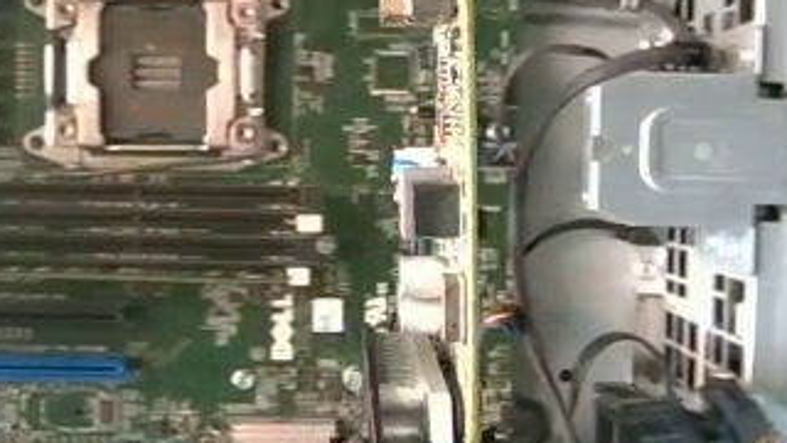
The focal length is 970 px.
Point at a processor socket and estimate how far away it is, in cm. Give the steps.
Pixel: (151, 55)
Edges: (45, 73), (264, 73)
Size in the image = 264 - 45 = 219 px
Actual size ≈ 8.4 cm
Distance from the camera = focal length * actual size / size in the image = 970 * 8.4 / 219 = 37.2 cm
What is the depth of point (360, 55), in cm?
38.2
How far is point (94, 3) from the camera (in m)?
0.373
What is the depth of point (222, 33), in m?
0.375
